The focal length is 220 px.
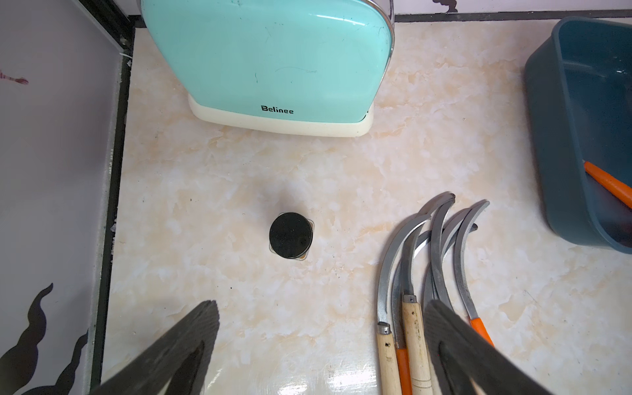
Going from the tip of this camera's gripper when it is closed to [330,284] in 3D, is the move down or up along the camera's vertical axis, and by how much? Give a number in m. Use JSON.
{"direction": "down", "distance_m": 0.073}

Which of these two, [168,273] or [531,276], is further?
[531,276]

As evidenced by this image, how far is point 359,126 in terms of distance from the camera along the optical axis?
328 millimetres

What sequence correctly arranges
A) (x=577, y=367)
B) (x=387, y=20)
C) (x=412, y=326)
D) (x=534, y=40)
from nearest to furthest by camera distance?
(x=387, y=20) → (x=412, y=326) → (x=577, y=367) → (x=534, y=40)

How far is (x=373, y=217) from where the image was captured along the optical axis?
33.1cm

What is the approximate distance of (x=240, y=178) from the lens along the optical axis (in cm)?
32.7

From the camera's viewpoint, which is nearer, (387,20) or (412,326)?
(387,20)

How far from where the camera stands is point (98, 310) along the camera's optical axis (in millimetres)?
309

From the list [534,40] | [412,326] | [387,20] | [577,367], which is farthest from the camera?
[534,40]

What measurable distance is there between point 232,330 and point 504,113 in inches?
21.35

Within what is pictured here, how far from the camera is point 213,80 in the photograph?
25.0cm

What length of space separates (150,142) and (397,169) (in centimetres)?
37.9

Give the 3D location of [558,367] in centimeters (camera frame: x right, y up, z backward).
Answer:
(33.0, -23.1, -30.4)

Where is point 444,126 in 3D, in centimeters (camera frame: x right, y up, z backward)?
(21.4, 10.0, -37.7)

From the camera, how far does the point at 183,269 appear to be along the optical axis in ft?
0.963

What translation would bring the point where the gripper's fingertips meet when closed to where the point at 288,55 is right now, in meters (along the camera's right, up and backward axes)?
(-0.029, 0.169, -0.114)

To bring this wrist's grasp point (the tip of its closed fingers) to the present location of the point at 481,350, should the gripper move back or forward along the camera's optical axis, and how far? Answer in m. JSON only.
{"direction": "back", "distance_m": 0.029}

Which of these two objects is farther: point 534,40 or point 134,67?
point 534,40

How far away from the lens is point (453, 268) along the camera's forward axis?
32.3 cm

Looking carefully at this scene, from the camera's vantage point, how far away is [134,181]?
31.4cm

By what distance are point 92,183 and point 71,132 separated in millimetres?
70

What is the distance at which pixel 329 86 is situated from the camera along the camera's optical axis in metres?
0.246

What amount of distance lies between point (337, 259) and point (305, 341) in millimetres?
104

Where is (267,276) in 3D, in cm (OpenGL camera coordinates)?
(-7.0, -11.1, -30.0)

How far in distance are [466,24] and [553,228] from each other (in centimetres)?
38.1

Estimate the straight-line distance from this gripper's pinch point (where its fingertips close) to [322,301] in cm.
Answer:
22.3

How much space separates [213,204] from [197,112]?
12.6cm
